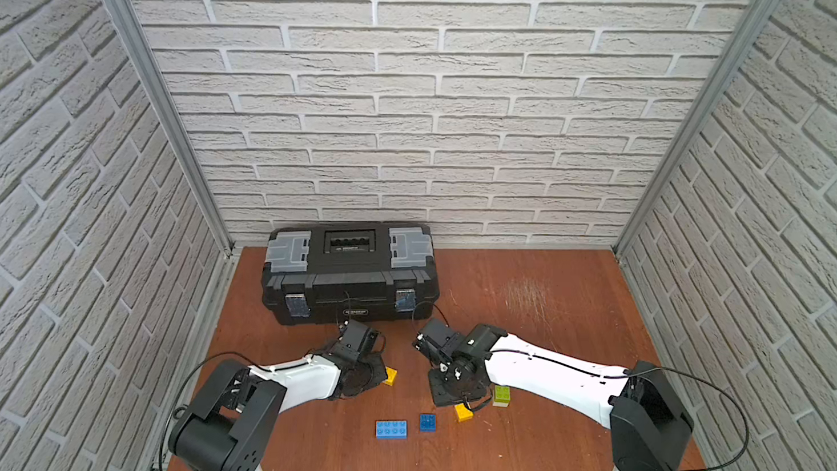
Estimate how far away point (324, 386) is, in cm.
65.1
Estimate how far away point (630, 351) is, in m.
1.01
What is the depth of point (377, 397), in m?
0.94
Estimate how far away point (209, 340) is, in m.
1.04
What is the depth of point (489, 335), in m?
0.62
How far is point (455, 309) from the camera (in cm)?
109.2
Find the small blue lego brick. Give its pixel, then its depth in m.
(428, 422), 0.877 m
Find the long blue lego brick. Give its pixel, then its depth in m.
(386, 430), 0.872 m
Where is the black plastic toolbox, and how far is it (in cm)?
(312, 273), 92.4 cm
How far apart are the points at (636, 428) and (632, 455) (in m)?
0.05
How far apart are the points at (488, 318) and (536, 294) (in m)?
0.16
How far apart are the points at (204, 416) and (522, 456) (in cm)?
63.9
